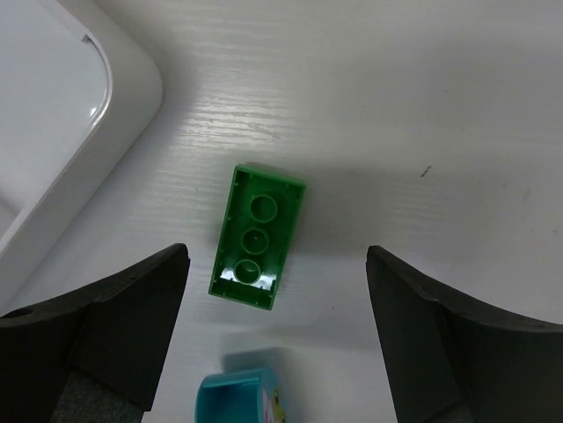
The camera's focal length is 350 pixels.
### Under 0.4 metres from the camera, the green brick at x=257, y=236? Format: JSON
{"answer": true}

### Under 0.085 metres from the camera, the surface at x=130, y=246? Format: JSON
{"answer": false}

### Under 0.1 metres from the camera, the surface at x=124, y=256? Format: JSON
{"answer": false}

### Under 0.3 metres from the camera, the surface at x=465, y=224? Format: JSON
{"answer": true}

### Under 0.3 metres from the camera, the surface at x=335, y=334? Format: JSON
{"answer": true}

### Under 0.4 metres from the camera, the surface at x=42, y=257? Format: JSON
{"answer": true}

